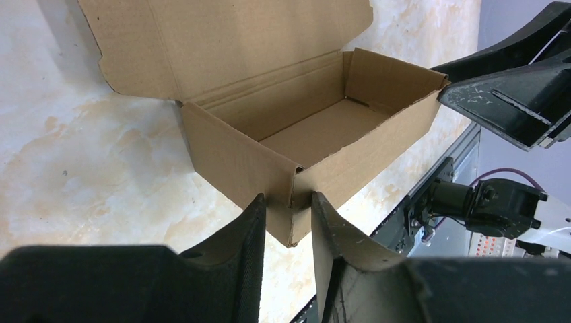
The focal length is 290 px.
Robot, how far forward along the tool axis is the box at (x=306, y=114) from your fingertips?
Something like 12.4 cm.
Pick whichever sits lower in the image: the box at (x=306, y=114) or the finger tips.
The finger tips are lower in the image.
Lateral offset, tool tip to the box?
That's 1.4 cm to the right.
